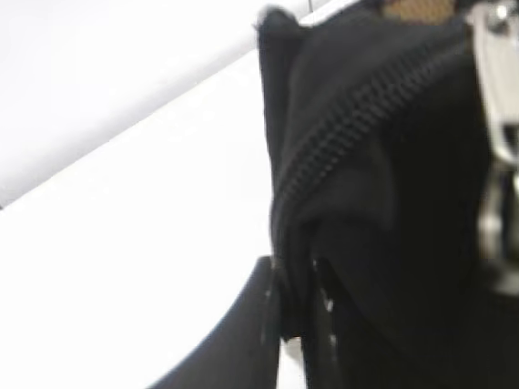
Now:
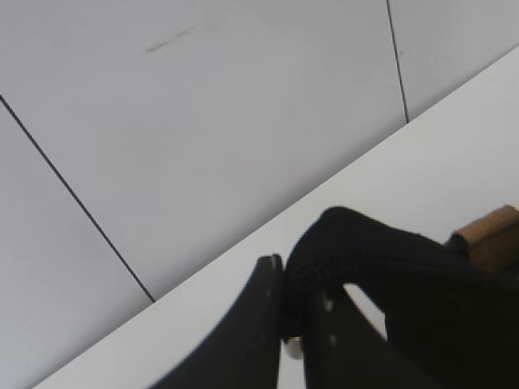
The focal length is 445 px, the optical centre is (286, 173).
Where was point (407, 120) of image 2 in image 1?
[311, 9]
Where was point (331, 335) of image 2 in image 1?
on the gripper
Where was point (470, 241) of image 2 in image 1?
out of view
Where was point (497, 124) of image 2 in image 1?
hidden
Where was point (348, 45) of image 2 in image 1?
out of view
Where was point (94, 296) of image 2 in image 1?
out of view
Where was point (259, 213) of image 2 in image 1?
[140, 108]
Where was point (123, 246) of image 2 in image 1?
out of view
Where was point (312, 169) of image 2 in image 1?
[206, 60]
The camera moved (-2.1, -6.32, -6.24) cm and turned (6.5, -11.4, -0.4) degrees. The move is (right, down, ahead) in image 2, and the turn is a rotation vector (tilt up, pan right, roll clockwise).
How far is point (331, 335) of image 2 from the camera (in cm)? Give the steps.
In image 1: it moves with the camera, so can't triangulate
Depth ≈ 8.1 cm
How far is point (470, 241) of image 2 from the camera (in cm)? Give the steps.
In image 1: out of view, so can't triangulate
Depth ≈ 18.3 cm
